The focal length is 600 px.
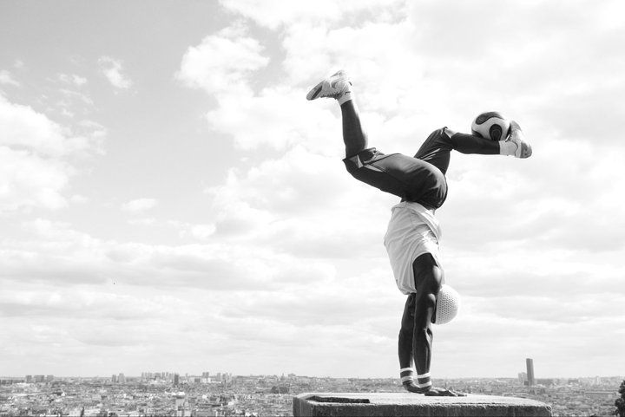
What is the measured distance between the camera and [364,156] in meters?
5.46

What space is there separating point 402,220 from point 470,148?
1076 mm

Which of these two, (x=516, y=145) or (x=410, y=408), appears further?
(x=516, y=145)

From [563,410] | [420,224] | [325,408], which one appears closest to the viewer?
[325,408]

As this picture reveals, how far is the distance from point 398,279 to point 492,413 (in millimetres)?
1543

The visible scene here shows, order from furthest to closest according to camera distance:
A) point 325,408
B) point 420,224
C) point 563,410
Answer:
point 563,410, point 420,224, point 325,408

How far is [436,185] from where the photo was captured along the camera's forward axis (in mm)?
5508

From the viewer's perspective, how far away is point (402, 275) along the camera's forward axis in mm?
5387

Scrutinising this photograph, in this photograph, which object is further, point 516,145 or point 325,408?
point 516,145

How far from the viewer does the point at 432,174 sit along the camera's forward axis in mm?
5500

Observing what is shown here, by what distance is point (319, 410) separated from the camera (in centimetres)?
416

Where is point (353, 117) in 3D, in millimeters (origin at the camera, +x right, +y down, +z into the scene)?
(380, -840, 5531)

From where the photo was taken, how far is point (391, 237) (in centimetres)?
557

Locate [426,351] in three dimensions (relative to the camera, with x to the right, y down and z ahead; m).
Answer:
(0.97, 1.22, 5.10)

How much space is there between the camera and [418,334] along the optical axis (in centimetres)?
512

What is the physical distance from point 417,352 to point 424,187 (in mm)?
1466

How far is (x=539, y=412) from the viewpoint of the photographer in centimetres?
438

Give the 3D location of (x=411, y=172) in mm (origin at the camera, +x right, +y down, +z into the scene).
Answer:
(894, -320, 5402)

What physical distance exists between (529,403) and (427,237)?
162 centimetres

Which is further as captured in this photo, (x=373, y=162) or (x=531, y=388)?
(x=531, y=388)

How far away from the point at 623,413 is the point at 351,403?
1475 inches

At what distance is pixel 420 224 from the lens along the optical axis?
212 inches

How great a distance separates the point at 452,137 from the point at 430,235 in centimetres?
109
